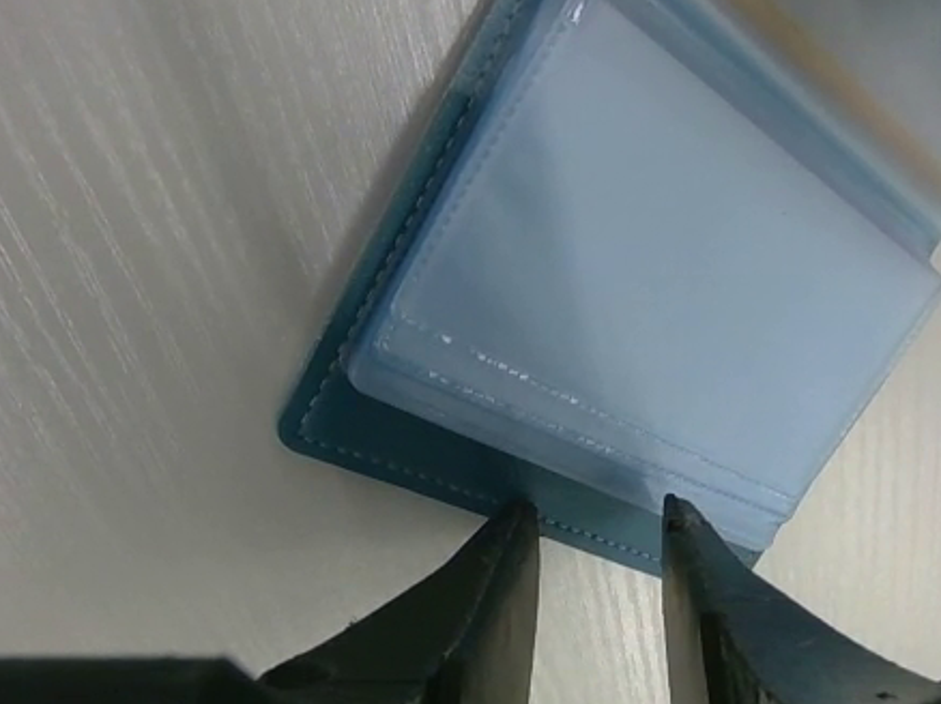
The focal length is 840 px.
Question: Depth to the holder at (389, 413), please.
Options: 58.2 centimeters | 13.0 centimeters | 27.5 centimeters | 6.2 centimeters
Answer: 13.0 centimeters

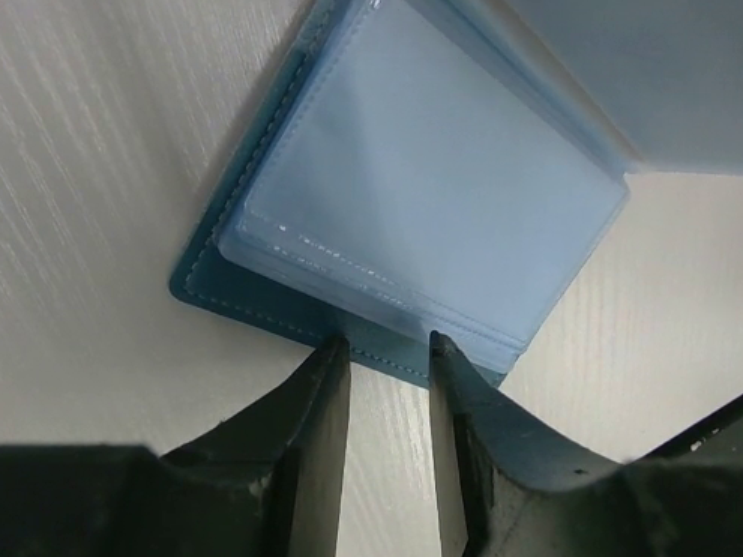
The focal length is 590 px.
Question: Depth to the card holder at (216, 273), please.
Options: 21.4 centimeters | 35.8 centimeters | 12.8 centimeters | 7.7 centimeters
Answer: 12.8 centimeters

